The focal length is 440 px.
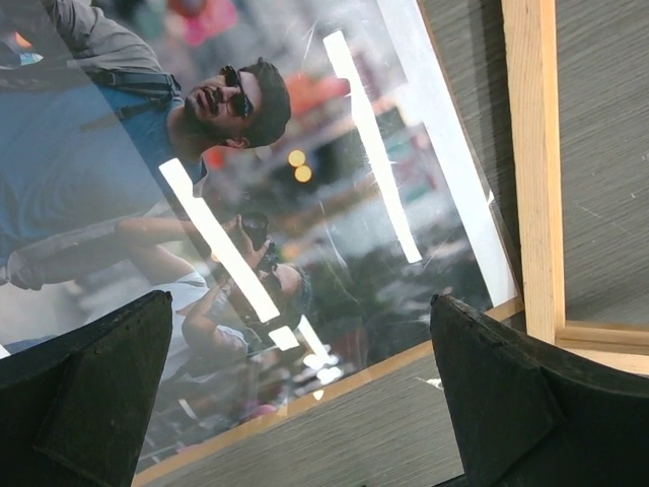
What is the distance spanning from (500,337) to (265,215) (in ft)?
0.50

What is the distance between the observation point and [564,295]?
282 millimetres

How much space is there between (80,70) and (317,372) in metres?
0.21

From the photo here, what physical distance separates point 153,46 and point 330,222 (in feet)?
0.39

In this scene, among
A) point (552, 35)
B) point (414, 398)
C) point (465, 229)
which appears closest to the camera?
point (552, 35)

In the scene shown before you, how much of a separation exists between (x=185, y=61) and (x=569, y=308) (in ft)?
0.89

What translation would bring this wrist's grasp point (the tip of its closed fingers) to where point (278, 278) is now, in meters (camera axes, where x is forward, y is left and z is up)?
(0.098, 0.018, -0.001)

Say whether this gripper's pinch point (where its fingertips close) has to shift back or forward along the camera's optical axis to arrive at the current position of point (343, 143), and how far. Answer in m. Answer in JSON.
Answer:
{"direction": "forward", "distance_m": 0.072}

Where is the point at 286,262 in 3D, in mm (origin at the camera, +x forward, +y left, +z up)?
(244, 21, -10)

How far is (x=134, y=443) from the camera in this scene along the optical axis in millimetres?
114

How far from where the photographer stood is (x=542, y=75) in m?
0.21

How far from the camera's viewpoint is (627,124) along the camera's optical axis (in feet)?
0.80

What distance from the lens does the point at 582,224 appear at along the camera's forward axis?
0.26 metres

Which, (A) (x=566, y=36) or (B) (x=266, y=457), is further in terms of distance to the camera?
(B) (x=266, y=457)

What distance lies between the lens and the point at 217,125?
0.21 metres

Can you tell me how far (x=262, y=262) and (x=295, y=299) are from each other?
0.102ft

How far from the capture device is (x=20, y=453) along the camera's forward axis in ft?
0.22

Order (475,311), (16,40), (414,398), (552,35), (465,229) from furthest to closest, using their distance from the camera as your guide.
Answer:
(414,398), (465,229), (552,35), (16,40), (475,311)

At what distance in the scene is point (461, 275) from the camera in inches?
10.32

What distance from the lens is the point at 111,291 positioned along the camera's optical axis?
0.24 meters

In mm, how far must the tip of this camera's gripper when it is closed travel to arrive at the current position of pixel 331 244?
96

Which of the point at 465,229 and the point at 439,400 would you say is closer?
the point at 465,229

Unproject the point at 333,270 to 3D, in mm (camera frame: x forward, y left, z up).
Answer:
(250, -5, -15)

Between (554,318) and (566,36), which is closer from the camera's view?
(566,36)

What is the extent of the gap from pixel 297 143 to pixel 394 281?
0.323ft

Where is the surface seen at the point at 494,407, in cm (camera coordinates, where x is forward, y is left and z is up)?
(9.9, -3.8, -3.7)

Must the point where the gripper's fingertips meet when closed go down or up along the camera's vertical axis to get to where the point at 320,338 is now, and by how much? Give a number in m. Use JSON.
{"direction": "down", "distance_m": 0.039}
